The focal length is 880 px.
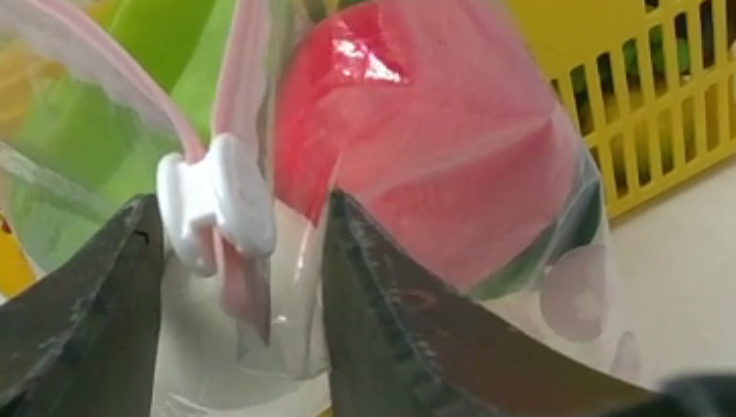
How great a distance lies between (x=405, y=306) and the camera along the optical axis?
98 millimetres

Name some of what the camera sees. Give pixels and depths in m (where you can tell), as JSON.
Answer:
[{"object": "white slider", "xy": [216, 202], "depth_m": 0.135}, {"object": "red apple", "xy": [413, 131]}]

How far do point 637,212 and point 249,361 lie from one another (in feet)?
1.276

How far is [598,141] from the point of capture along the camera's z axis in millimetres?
457

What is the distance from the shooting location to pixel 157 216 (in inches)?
5.32

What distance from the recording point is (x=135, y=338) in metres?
0.115

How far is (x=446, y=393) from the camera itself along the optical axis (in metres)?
0.073

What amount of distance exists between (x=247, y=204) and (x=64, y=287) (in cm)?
4.5

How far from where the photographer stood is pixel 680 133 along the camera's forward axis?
477 mm

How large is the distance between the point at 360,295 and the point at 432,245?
0.218 ft

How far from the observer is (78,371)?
7.9 centimetres

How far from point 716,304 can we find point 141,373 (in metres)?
0.369

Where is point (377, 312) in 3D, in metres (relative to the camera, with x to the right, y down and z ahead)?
(0.001, 0.011, 0.099)

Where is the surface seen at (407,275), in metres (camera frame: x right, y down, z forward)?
(0.004, 0.008, 0.108)

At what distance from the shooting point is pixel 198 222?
136 millimetres
